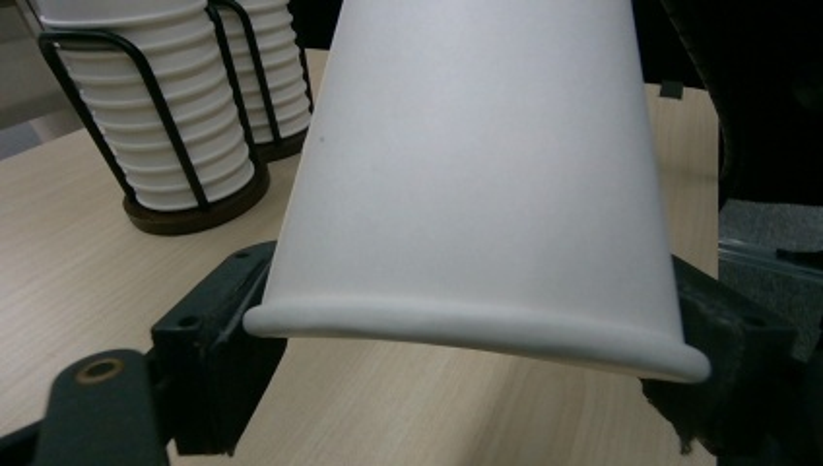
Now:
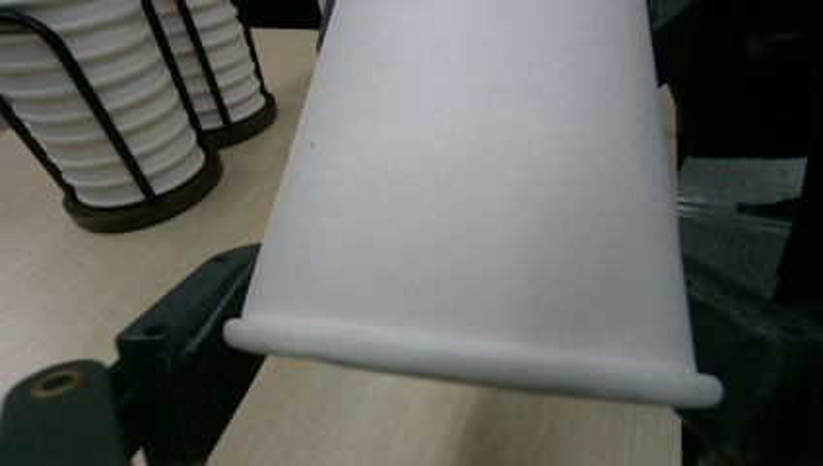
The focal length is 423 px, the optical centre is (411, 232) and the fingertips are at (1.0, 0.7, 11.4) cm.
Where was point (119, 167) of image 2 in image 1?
[178, 175]
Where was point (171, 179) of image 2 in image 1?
[224, 188]
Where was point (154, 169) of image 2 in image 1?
[209, 178]
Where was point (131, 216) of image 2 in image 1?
[183, 220]
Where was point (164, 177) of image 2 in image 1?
[217, 186]
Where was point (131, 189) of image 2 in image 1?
[186, 195]
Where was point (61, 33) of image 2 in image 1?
[145, 52]
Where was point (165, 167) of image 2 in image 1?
[220, 177]
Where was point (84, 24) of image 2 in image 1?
[166, 44]
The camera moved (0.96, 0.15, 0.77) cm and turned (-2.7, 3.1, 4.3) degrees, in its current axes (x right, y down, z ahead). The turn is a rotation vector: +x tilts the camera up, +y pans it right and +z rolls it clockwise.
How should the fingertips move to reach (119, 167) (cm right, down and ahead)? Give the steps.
In image 1: (178, 175)
Lens distortion: small, but the parallax is too slight for a reliable depth
Estimated depth ≈ 25.5 cm
Right of the camera ≈ -17.8 cm
Down from the camera ≈ -4.0 cm
Offset = (right, down, depth) − fingertips = (-17.8, -4.0, 25.5) − (1.0, 0.7, 11.4) = (-18.8, -4.7, 14.1) cm
Would the fingertips close on that exact spot? no
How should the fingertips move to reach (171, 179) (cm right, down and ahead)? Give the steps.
In image 1: (224, 188)
Lens distortion: small, but the parallax is too slight for a reliable depth
Estimated depth ≈ 27.9 cm
Right of the camera ≈ -16.0 cm
Down from the camera ≈ -3.5 cm
Offset = (right, down, depth) − fingertips = (-16.0, -3.5, 27.9) − (1.0, 0.7, 11.4) = (-17.0, -4.2, 16.5) cm
Would the fingertips close on that exact spot? no
